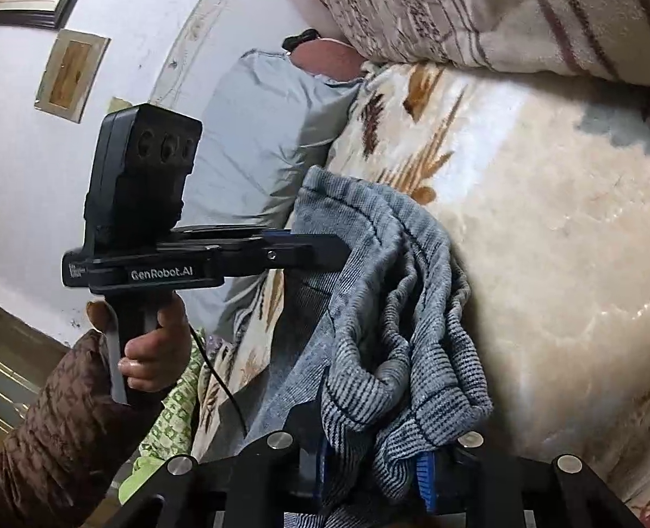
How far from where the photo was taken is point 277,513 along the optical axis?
0.056 metres

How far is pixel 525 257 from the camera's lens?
100mm

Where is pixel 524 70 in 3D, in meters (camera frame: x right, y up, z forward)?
(0.085, 0.090, 0.113)

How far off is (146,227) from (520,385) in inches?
8.25

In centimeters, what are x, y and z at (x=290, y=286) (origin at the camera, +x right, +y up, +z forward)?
(-2.1, -1.4, 20.5)

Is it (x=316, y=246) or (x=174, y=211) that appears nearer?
(x=316, y=246)

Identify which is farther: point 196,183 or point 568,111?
point 196,183

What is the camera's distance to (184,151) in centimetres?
21.4

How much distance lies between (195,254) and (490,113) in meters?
0.157

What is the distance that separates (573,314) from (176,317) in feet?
0.708

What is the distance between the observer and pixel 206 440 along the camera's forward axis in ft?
2.367

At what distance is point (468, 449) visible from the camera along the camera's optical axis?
67 millimetres

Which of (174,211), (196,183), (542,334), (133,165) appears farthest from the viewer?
(196,183)

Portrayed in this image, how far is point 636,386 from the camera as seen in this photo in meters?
0.058

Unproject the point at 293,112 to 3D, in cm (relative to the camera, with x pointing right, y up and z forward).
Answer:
(-6.5, 28.6, 58.8)

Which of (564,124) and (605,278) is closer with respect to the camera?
(605,278)

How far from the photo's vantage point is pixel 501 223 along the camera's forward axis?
0.114m

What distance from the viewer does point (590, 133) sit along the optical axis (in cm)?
8.3

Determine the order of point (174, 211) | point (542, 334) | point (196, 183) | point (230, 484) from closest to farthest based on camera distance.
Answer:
1. point (230, 484)
2. point (542, 334)
3. point (174, 211)
4. point (196, 183)

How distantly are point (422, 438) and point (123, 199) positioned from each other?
186mm

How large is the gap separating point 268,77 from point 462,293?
0.700m

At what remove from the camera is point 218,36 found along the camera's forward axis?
0.841m

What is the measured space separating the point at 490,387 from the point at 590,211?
6.8cm
